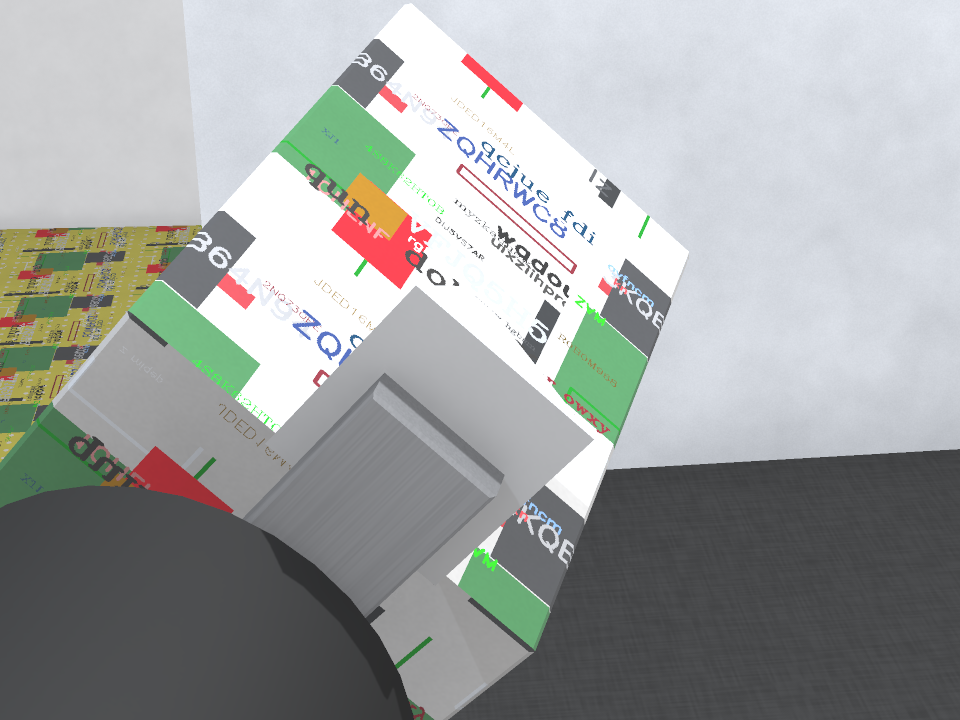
Prompt: Compute the depth of point x=387, y=50 in camera coordinates. (in cm)
Response: It's 33 cm away.

Prompt: Point x=387, y=50 from point x=279, y=524, distance, in cm?
Response: Approximately 14 cm.

Prompt: Between point x=351, y=565 and point x=254, y=211, how far is it, in cm?
Response: roughly 8 cm

Prompt: Which is nearer to the camera, would you say: point x=351, y=565 or point x=699, y=327?
Response: The closer one is point x=351, y=565.

Prompt: Compared with point x=510, y=76, is point x=206, y=654 farther from the camera?
Response: Nope

Prompt: Can you tell how far point x=254, y=211 is from the camera, in cm?
Response: About 28 cm.

Prompt: From this vantage point, how far off is point x=279, y=524, in cm?
Response: It's 22 cm away.

